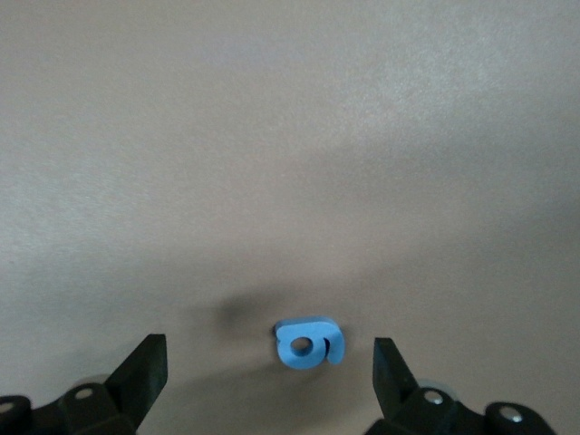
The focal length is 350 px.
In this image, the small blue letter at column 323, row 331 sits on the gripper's right.
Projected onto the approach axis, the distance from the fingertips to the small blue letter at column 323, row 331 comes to 0.008 m.
